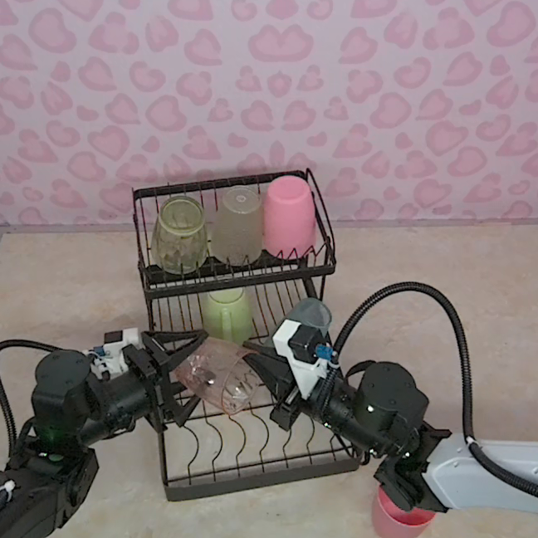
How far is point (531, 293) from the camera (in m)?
1.128
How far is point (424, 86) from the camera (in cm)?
103.7
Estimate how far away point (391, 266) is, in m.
1.173
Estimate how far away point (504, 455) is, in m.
0.574
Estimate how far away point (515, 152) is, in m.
1.137
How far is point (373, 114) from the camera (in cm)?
107.8
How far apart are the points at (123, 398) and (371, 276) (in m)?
0.585
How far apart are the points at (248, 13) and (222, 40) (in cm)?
5.7
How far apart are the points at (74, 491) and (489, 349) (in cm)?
71.7
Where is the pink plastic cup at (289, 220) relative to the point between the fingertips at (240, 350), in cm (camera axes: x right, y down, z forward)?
6.8, -17.2, 10.4
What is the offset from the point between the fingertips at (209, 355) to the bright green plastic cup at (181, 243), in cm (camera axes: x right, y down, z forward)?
-4.2, -14.6, 5.4
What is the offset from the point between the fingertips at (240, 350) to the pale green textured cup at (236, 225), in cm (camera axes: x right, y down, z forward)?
-0.7, -16.5, 9.8
